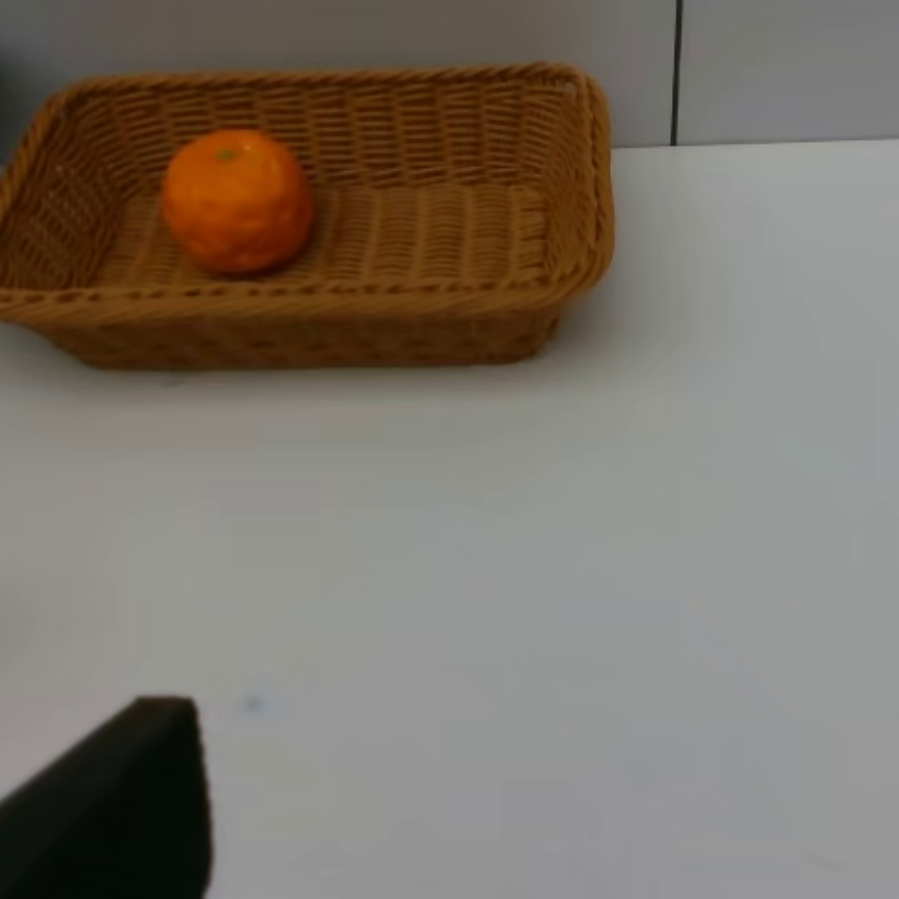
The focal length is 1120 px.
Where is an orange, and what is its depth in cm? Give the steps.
Pixel: (235, 199)
Opposite edges: (208, 133), (264, 272)
Size in the image = √((264 - 208)² + (272 - 133)²) = 150 px
Real size ≈ 7.3 cm
Distance from the camera = focal length · real size / size in the image = 1120 · 7.3 / 150 = 54.5 cm
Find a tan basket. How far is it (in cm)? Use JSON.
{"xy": [525, 281], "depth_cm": 48.8}
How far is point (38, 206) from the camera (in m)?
0.56
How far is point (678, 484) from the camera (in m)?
0.50
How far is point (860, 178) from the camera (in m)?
0.65
